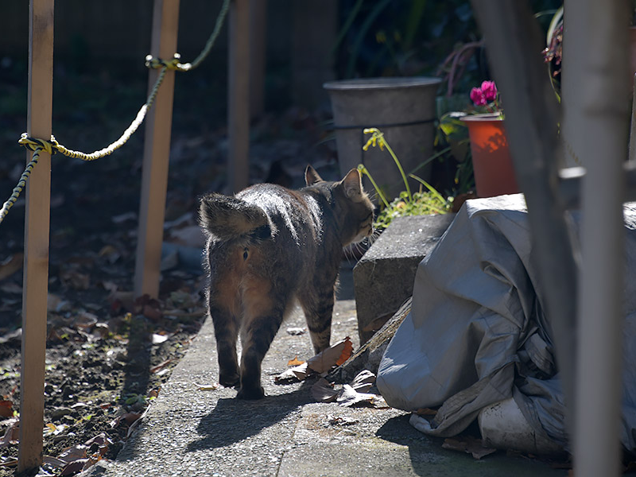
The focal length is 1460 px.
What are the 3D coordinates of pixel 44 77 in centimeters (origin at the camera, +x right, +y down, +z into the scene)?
(-103, -60, 550)

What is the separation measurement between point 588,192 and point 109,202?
38.6 feet

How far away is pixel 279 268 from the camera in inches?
255

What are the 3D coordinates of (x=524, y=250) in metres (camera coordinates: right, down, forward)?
(0.64, 0.04, 4.51)

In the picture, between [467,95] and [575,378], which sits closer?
[575,378]

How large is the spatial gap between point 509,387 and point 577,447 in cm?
221

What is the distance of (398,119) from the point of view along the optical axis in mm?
10855

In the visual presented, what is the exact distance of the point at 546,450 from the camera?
431 cm

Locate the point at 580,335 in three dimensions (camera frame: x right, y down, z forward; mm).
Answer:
(382, 142, 2124)

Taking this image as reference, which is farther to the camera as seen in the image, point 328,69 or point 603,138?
point 328,69

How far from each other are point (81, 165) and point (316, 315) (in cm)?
864

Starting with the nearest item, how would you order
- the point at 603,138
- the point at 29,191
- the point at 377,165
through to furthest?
the point at 603,138
the point at 29,191
the point at 377,165

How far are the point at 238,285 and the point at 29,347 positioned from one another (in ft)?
3.87

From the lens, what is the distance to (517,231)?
4.55 m

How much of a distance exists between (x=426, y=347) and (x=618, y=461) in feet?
8.46

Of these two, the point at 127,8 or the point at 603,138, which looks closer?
the point at 603,138

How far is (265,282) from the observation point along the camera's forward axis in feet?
20.9

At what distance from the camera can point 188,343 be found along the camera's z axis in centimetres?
842

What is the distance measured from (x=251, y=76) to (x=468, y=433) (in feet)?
39.2

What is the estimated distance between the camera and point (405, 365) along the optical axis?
4811 mm

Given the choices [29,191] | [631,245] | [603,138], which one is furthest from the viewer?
[29,191]

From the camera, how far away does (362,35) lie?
1454 centimetres

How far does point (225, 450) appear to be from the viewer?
487 cm
